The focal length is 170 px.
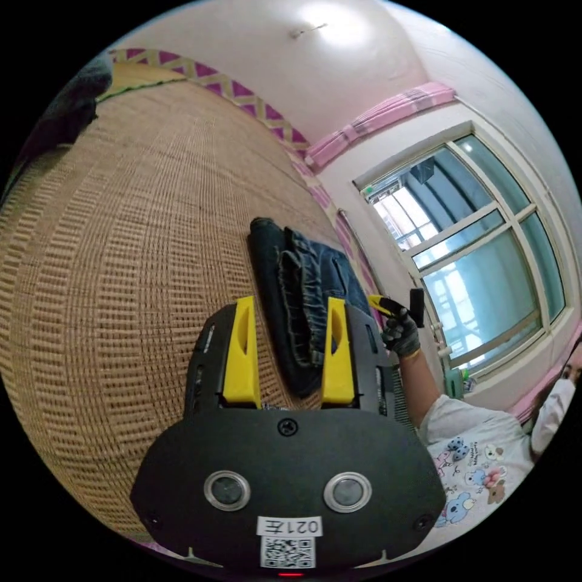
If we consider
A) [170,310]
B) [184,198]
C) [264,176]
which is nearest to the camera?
[170,310]

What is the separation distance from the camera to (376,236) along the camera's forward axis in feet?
4.955

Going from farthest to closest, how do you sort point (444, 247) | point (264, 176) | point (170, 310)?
1. point (444, 247)
2. point (264, 176)
3. point (170, 310)

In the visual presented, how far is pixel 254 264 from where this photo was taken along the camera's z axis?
1.058 ft

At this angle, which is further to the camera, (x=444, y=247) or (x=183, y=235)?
(x=444, y=247)

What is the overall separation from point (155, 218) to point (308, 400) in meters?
0.394

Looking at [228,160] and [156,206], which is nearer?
[156,206]

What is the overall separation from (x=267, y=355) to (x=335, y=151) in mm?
2425

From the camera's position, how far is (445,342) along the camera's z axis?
1.181 m

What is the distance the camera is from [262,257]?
0.984 feet

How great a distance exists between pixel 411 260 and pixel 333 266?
1436 millimetres

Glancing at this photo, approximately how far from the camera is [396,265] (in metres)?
1.410

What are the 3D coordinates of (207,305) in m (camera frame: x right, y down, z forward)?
(-0.117, 0.013, 0.215)

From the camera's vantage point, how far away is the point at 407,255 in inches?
56.63

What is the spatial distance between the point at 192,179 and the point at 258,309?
0.301 m

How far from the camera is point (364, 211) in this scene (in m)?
1.569

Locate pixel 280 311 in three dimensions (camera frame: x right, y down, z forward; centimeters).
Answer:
(-2.1, 2.4, 27.7)

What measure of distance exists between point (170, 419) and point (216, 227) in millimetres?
299

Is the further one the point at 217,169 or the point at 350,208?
the point at 350,208

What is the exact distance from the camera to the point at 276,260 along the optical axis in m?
0.298

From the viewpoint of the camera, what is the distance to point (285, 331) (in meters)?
0.270

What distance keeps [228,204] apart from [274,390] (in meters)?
0.374

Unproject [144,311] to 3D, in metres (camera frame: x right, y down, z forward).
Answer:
(-0.165, 0.017, 0.146)
